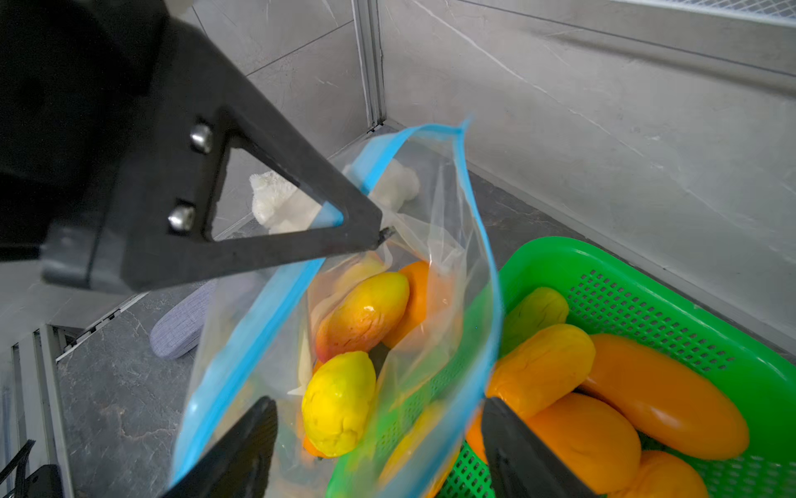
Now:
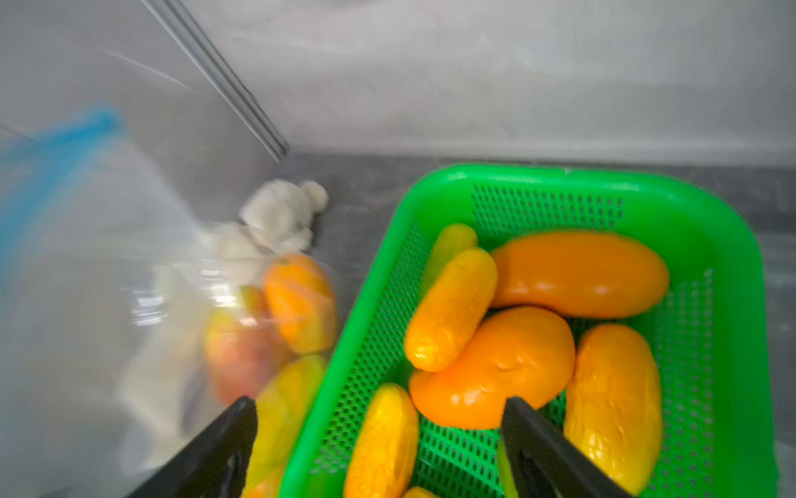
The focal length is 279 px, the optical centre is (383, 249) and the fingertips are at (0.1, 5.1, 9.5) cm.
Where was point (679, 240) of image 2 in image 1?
[774, 420]
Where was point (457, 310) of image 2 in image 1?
[553, 378]
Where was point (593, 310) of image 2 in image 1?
[666, 437]
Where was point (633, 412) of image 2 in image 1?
out of view
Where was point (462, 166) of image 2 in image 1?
[586, 245]
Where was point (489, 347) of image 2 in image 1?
[565, 423]
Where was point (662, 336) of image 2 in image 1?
[716, 489]
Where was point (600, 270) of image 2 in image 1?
[688, 408]
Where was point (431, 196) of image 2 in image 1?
[547, 257]
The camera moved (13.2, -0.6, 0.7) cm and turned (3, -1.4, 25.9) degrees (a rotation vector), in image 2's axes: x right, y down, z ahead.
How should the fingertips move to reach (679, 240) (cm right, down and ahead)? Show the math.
Match in image 1: (774, 420)
Lens distortion: small
With the camera's turn undone = (774, 420) rotated by (-3, 1.4, -25.9) degrees = (843, 244)
Parallax in x = 843 - 679 = 164 px
Pixels from centre = 843 - 383 = 460 px
Depth = (focal length * move right - pixels from centre * move ahead) / parallax = (279 * 13.2 - 460 * 0.7) / 164 = (3682.8 - 322) / 164 = 3360.8 / 164 = 20.5 cm
Right of the camera = (x - centre x) * depth / focal length = (679 - 383) * 20.5 / 279 = 21.7 cm
Down from the camera = (y - centre y) * depth / focal length = (240 - 249) * 20.5 / 279 = -0.7 cm
Offset = (right, down, depth) - fingertips = (21.7, -0.7, 20.5) - (0.1, 5.1, 9.5) = (21.6, -5.8, 11.0) cm
Between the fingers? no
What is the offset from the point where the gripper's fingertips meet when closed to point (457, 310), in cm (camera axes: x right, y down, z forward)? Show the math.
Match in image 1: (553, 378)
Lens distortion: small
With the camera's turn undone = (553, 378) rotated by (-3, 1.4, -25.9) degrees = (610, 305)
Parallax in x = 610 - 457 = 153 px
Pixels from centre = 610 - 383 = 227 px
Depth = (focal length * move right - pixels from centre * move ahead) / parallax = (279 * 13.2 - 227 * 0.7) / 153 = (3682.8 - 158.9) / 153 = 3523.9 / 153 = 23.0 cm
Right of the camera: about 6.1 cm
Down from the camera: about 4.7 cm
Offset = (right, down, depth) - fingertips = (6.1, 4.7, 23.0) - (0.1, 5.1, 9.5) = (6.0, -0.4, 13.5) cm
Between the fingers? no
